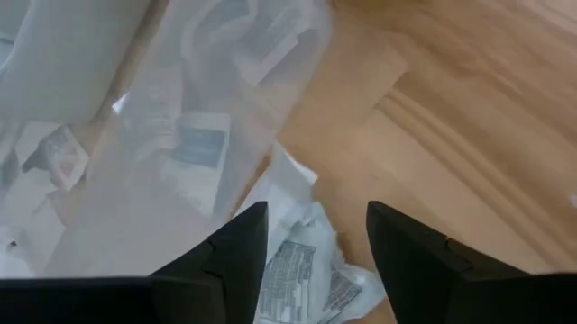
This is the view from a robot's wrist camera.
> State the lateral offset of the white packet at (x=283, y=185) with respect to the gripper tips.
Left 16 mm.
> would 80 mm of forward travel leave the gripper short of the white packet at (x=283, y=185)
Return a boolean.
False
